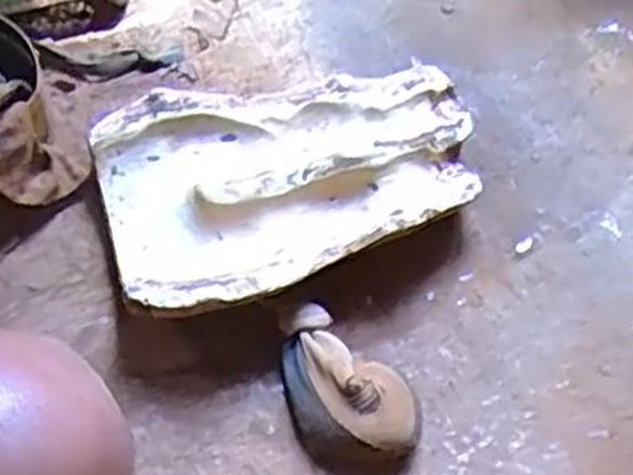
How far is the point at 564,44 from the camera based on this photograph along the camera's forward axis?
0.924 metres

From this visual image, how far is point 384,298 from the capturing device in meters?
0.801

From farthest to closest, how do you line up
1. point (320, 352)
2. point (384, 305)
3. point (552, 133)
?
point (552, 133), point (384, 305), point (320, 352)

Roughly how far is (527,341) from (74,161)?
18.42 inches

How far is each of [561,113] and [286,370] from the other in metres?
0.408

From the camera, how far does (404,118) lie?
0.830 m

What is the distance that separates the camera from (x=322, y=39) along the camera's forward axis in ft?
3.040

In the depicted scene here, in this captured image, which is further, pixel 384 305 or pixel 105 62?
pixel 105 62

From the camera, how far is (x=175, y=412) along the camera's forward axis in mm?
749

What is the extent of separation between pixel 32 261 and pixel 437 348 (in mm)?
384

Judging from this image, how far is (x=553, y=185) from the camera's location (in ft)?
2.797

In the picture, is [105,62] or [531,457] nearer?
[531,457]

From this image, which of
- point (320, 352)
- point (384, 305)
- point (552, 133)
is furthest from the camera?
point (552, 133)

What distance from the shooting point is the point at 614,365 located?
78.3 cm

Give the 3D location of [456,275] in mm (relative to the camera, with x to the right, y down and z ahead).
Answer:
(135, 37, 808)

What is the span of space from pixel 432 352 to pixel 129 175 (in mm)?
330

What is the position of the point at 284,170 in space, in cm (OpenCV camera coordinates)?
(-3.1, -6.4, 80.8)

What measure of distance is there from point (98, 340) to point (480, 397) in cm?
35.2

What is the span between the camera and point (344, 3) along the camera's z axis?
0.941 metres

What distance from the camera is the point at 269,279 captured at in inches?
28.79

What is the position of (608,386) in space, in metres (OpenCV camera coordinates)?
(0.271, 0.139, 0.773)

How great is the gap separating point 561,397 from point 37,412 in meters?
0.562
